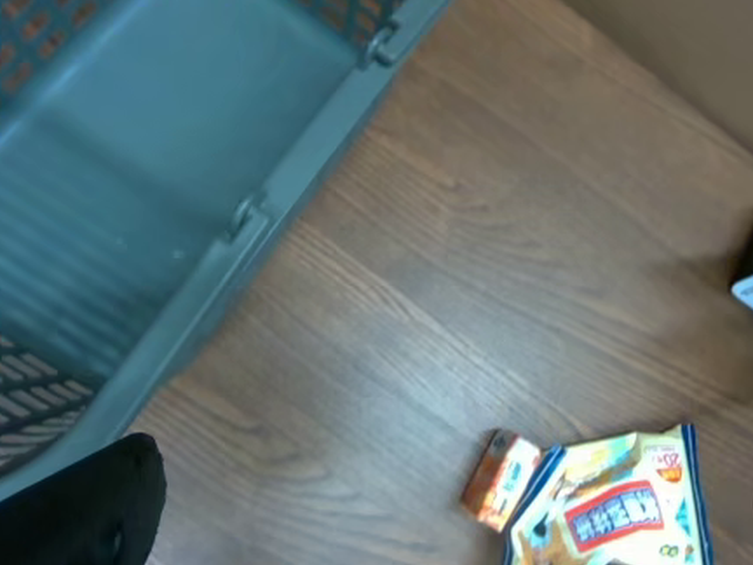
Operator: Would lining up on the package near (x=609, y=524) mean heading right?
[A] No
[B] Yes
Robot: [B]
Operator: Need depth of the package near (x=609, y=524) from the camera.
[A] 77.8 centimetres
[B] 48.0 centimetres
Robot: [B]
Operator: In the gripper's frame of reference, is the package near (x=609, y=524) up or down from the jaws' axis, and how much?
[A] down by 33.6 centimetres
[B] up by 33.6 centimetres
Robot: [A]
